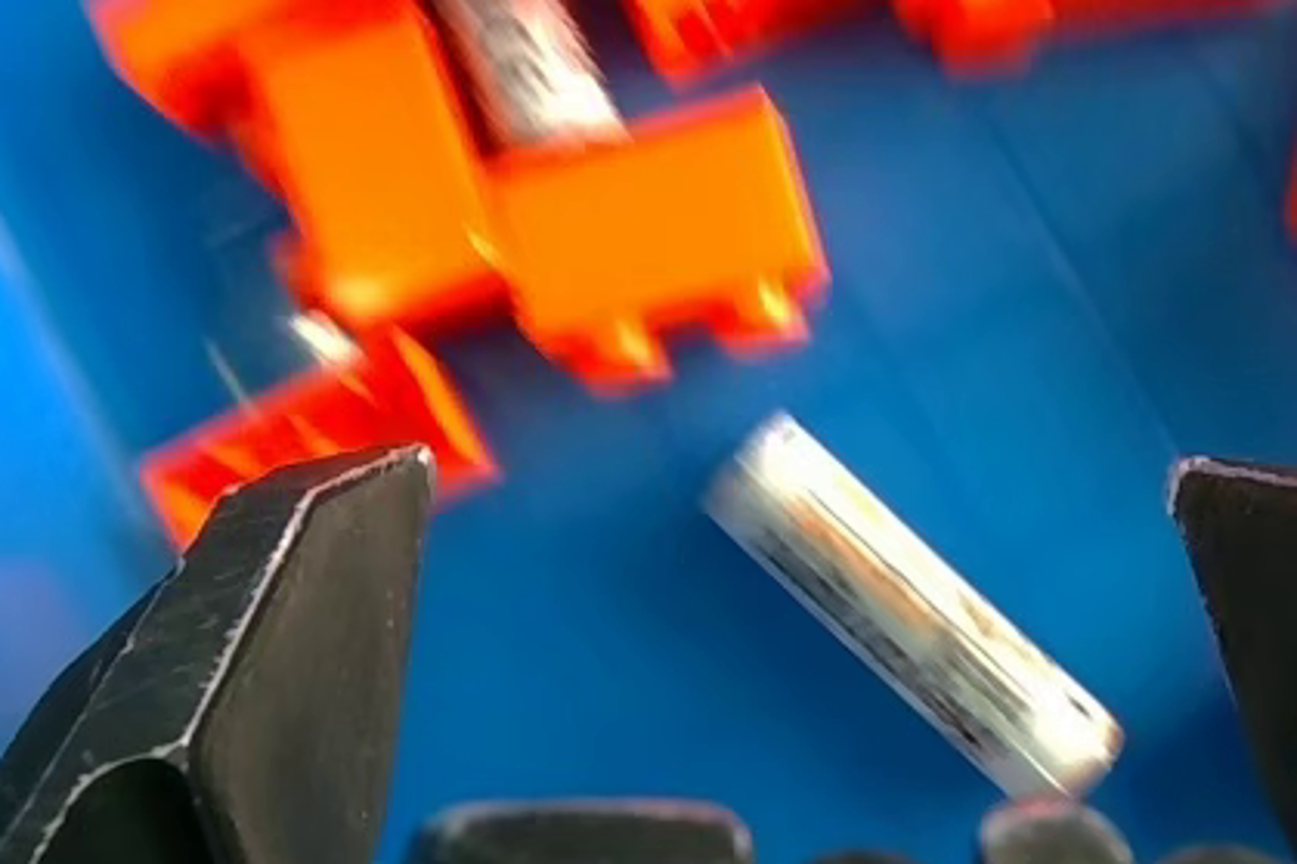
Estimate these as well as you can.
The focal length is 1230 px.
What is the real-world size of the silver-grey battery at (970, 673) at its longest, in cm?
around 4.8 cm
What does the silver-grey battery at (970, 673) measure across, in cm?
around 1.2 cm
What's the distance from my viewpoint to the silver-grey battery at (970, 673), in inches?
around 4.7 in
